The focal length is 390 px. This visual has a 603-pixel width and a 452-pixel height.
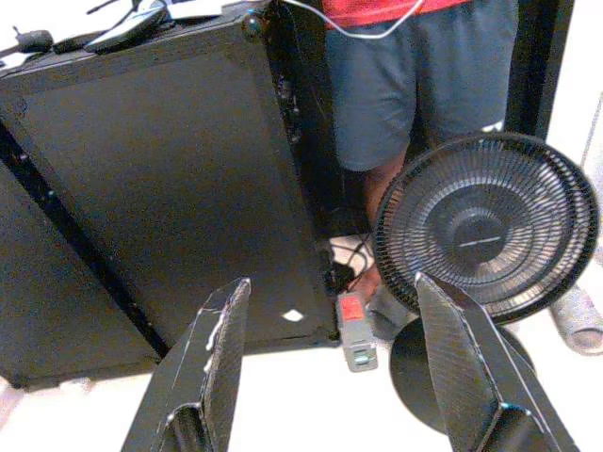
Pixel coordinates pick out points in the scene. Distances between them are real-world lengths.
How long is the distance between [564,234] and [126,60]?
718 millimetres

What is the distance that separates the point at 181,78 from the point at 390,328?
766mm

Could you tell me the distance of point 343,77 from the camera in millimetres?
757

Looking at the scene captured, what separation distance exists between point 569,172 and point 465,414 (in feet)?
2.038

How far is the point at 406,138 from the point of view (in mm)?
856

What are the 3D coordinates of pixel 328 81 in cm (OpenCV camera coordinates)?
(5.0, -30.5, 81.0)

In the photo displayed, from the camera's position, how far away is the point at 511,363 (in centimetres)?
7.5

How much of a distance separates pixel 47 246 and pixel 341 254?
79.6 cm

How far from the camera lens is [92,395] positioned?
3.238 ft

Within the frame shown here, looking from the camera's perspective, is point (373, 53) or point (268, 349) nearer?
point (373, 53)

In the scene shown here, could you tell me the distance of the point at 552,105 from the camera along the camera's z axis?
3.165 ft

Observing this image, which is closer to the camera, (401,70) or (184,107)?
(184,107)

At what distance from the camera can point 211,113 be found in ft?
1.964

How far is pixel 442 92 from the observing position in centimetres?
74.3

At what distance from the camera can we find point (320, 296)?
33.84 inches

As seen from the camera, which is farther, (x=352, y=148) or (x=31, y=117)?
(x=352, y=148)

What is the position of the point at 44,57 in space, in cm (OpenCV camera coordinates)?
(-40.9, -26.6, 60.7)
